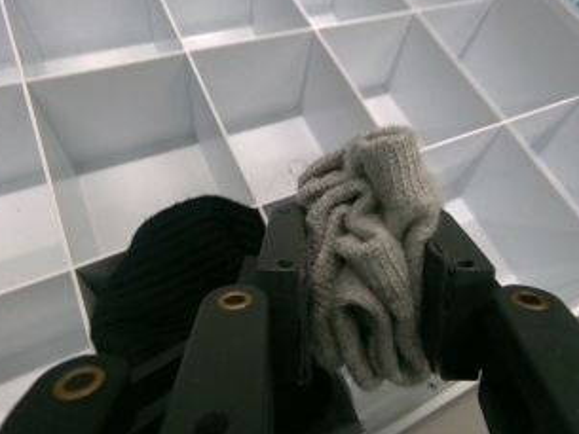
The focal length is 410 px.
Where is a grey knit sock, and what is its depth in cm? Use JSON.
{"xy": [371, 198], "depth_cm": 9.2}
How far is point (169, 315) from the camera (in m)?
0.119
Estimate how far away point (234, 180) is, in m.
0.166
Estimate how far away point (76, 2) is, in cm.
20.7
